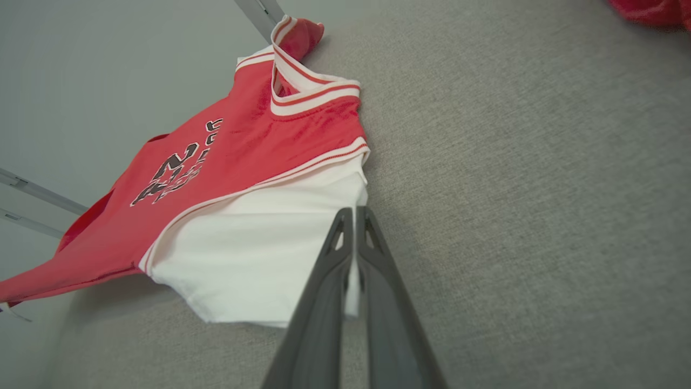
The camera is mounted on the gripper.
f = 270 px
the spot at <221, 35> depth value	61.2cm
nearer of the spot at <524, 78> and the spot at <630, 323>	the spot at <630, 323>
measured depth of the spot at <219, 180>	21.4cm
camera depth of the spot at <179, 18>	57.6cm
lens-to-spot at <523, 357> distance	9.7cm
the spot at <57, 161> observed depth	82.2cm
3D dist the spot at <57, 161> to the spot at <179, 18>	67.6cm
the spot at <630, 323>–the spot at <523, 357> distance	3.7cm
